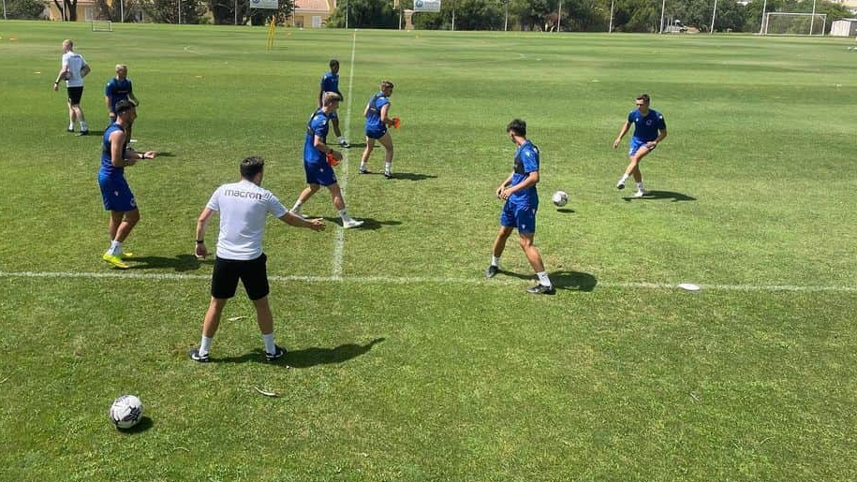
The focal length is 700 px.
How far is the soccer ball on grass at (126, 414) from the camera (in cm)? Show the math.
Opposite edges: (127, 394), (127, 431)
Real size ~ 30.3 cm
Size in pixels = 431 - 394 = 37 px
Distance = focal length * real size / size in pixels = 700 * 30.3 / 37 = 573.2 cm
